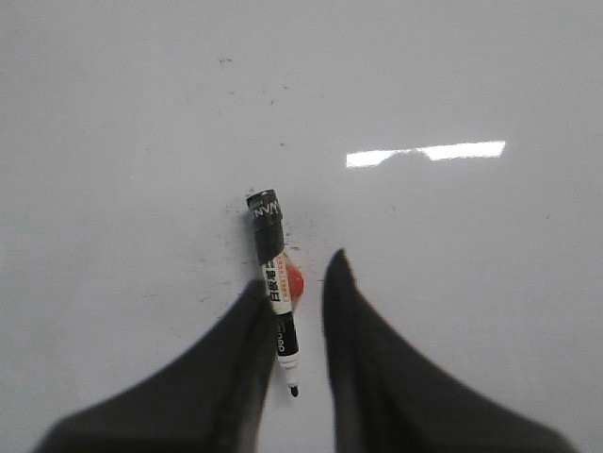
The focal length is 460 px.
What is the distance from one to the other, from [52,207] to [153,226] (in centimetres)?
7.2

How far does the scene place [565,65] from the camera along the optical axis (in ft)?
1.061

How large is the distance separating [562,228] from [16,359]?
401 mm

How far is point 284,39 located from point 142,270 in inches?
7.54

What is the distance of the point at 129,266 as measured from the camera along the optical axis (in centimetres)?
33.2

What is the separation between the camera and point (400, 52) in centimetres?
32.3

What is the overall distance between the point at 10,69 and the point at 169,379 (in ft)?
1.098

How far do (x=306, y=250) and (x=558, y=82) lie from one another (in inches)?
8.30

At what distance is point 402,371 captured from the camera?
76 mm

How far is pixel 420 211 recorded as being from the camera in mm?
330

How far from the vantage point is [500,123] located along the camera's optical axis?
32.6 centimetres

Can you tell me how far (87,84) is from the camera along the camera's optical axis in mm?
325

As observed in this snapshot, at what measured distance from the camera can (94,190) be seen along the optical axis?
329 mm

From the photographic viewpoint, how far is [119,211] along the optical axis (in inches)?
13.00

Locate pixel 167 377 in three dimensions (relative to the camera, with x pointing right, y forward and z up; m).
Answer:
(-0.022, 0.074, -0.027)

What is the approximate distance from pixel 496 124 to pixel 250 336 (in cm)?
28.9

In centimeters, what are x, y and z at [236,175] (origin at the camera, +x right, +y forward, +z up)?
(-4.7, 32.8, 2.2)

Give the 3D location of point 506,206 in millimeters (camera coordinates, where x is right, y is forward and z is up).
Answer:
(144, 329, 0)
